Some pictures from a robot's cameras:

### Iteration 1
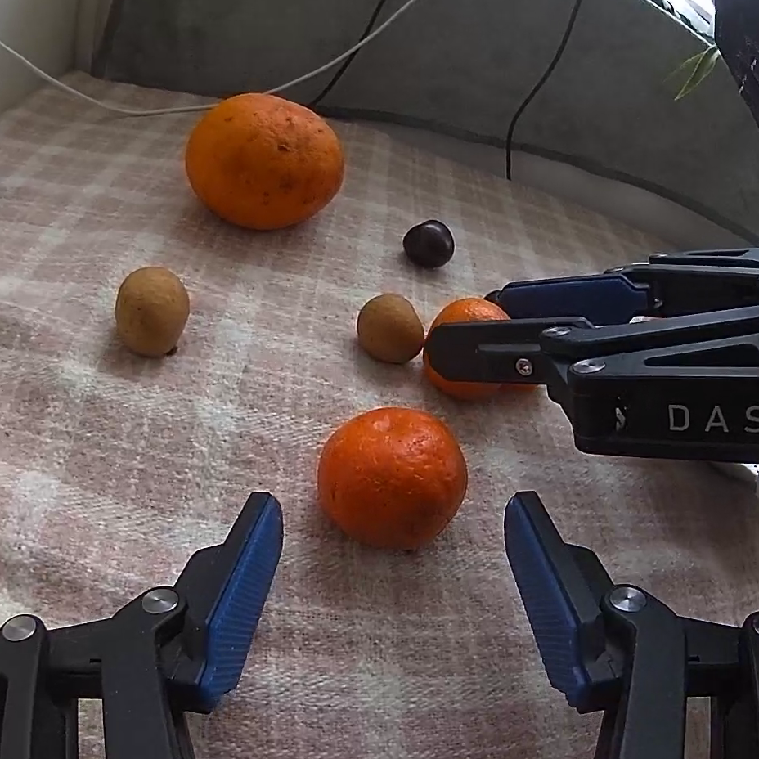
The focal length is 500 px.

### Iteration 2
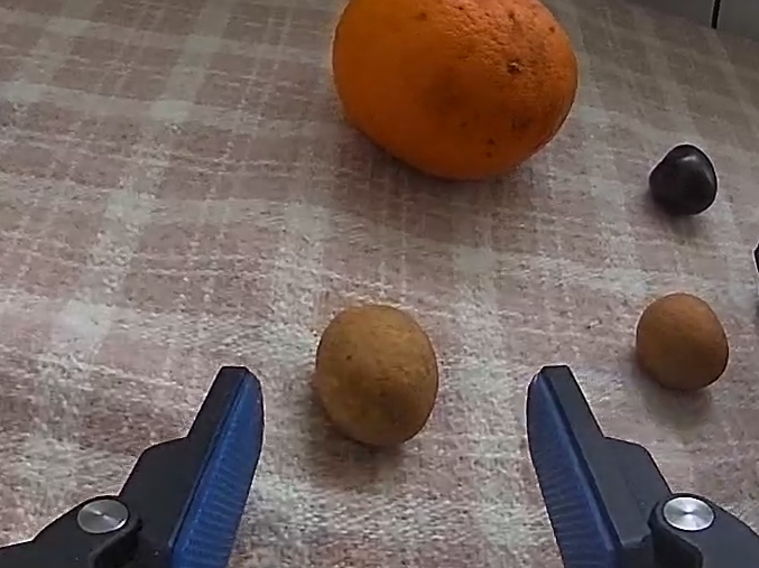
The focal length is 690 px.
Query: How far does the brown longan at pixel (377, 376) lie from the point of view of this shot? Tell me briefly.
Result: Seen from the camera, the brown longan at pixel (377, 376) lies at a depth of 0.134m.
